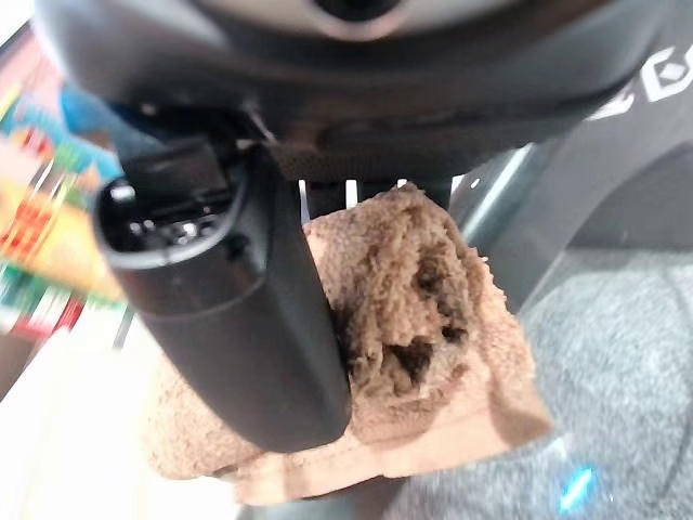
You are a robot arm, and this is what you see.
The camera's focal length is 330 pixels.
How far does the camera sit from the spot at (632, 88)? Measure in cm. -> about 14.4 centimeters
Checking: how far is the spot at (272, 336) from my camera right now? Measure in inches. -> about 2.9 inches
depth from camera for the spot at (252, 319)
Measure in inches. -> about 2.8 inches
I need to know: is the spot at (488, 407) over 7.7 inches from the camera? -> nope
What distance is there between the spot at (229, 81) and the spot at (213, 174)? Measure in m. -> about 0.017 meters
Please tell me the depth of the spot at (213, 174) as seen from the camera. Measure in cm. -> about 6.1 centimeters
